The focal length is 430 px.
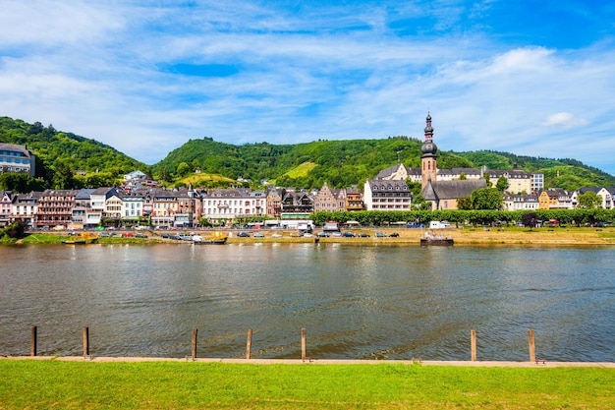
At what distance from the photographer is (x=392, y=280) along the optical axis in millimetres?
38688

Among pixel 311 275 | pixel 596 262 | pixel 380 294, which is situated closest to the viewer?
pixel 380 294

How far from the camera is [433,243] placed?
7588 centimetres

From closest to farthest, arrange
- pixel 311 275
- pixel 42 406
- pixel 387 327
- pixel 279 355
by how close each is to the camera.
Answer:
pixel 42 406, pixel 279 355, pixel 387 327, pixel 311 275

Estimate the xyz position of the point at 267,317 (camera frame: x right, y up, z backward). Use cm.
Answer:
(-242, -680, -2589)

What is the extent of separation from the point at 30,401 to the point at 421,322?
1949cm

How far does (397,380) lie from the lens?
42.1 ft

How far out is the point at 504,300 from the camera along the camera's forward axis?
1206 inches

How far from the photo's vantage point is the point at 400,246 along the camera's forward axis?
247ft

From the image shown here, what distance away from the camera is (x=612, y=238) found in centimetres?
7656

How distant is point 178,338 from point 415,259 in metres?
39.4

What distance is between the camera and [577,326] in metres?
23.7

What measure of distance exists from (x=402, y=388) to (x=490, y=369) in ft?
12.1

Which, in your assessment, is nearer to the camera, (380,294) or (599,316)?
(599,316)

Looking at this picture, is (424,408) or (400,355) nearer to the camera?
(424,408)

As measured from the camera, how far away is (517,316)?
26.2 meters

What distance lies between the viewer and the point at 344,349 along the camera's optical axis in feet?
65.9

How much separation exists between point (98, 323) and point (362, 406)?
19016 millimetres

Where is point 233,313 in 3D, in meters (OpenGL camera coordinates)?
(-4.67, -6.81, -26.86)

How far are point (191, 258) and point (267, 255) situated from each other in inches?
416

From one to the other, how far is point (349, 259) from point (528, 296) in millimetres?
26600

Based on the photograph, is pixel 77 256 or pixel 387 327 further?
pixel 77 256

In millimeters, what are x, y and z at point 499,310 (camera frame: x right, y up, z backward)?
(12523, -6854, -27797)
